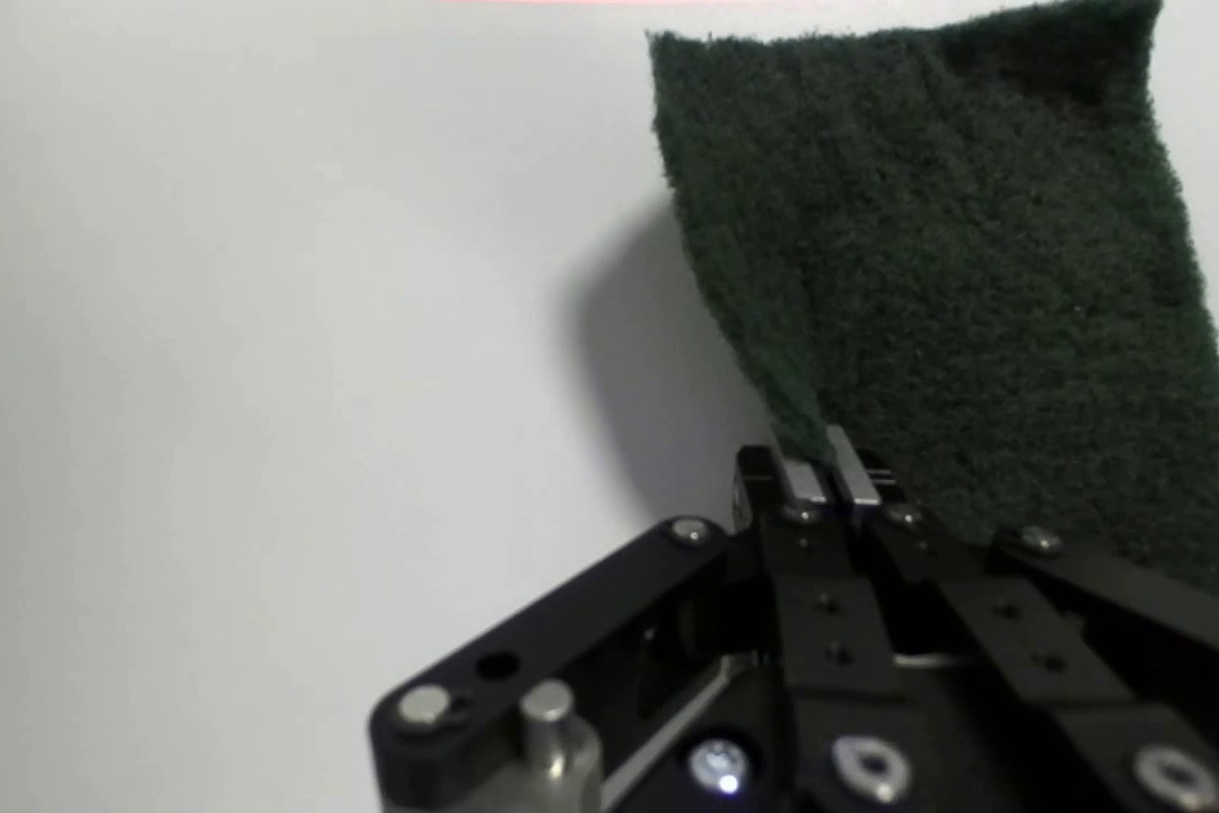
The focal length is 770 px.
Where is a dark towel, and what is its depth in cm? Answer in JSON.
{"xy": [984, 271], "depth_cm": 16.6}
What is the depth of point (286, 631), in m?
0.190
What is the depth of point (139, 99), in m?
0.185
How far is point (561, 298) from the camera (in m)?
0.187
